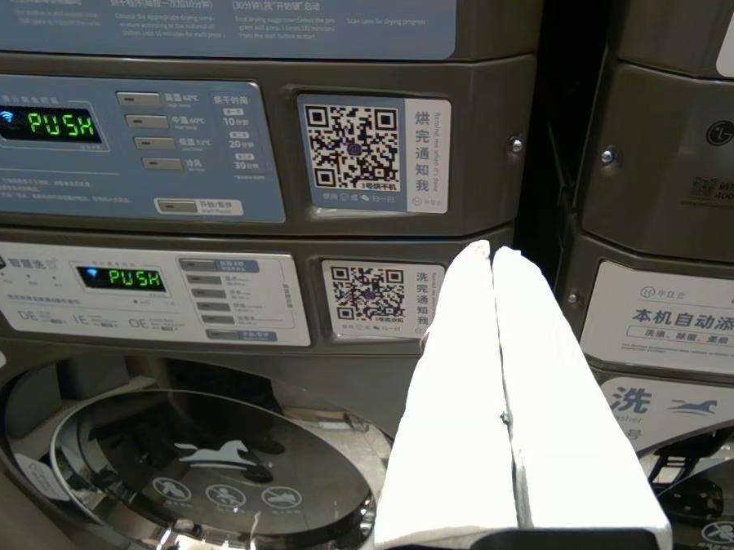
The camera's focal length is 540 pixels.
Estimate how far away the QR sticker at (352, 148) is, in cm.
36.8
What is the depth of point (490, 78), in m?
0.338
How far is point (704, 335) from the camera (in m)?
0.450
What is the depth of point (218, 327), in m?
0.473
